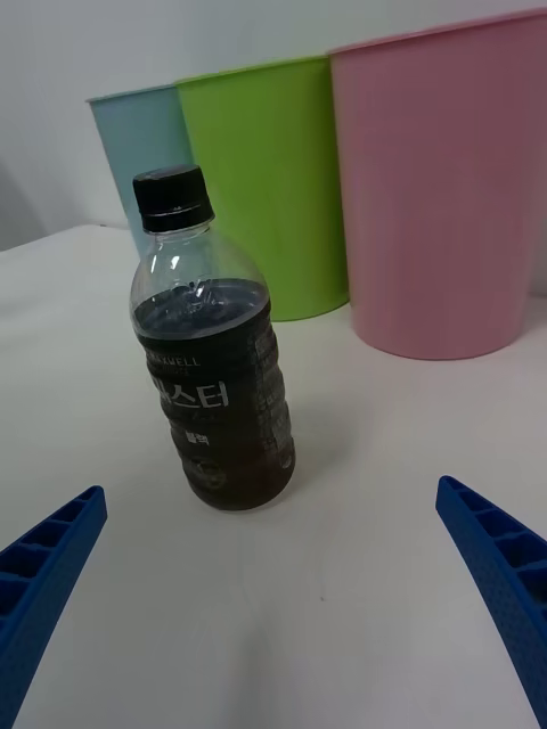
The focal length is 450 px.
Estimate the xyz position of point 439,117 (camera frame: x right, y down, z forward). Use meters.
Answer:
(0.104, -0.152, 0.269)

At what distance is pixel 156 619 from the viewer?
0.718 feet

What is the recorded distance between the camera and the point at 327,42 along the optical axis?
1.470 ft

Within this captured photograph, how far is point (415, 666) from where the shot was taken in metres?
0.185

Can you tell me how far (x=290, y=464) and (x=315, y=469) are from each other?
0.080 feet

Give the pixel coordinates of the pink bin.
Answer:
[446,195]

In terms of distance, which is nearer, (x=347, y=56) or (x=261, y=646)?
(x=261, y=646)

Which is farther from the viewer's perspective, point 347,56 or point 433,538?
point 347,56

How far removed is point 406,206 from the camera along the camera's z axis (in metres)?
0.309

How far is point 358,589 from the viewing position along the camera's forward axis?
21.6 centimetres

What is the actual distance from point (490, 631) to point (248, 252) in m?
0.347

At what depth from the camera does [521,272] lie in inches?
13.19

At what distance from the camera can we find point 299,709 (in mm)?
179

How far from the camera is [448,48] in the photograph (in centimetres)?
24.6

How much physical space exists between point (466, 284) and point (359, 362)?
104 mm

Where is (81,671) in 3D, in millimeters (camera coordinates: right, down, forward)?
(-86, 140, 203)

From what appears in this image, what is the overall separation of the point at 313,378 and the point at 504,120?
216 mm

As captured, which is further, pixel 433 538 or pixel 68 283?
pixel 68 283

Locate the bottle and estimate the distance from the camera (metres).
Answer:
(215,376), 0.209 metres
